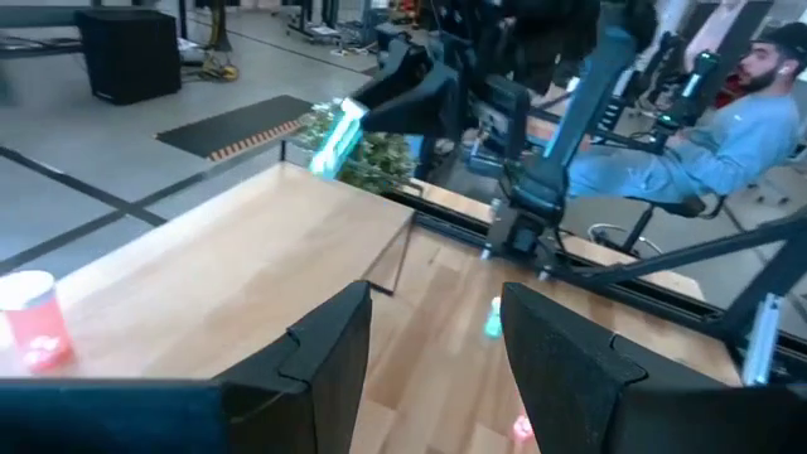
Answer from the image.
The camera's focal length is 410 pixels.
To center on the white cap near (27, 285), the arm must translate left.
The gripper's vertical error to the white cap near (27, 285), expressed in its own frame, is 5.4 cm down.
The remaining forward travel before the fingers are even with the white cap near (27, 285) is 11.0 cm.
